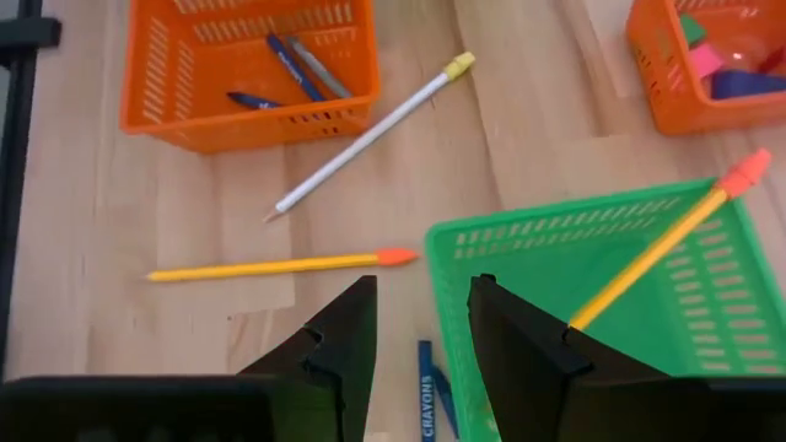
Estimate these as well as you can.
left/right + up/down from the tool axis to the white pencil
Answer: left by 26 millimeters and up by 16 millimeters
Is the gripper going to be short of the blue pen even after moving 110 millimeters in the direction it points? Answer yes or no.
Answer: no
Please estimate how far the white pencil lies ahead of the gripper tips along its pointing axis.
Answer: ~176 millimeters
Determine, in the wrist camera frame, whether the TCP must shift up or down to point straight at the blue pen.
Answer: down
